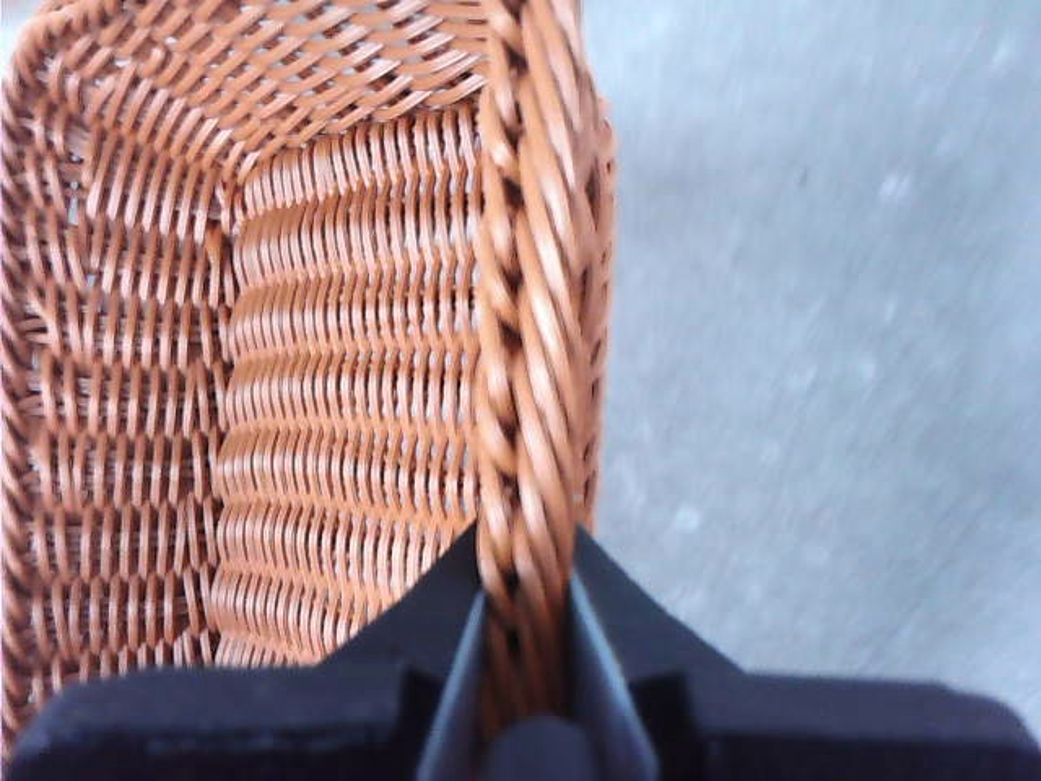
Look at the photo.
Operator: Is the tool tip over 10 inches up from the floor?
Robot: No
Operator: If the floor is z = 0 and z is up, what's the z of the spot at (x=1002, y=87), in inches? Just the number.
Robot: 0.0
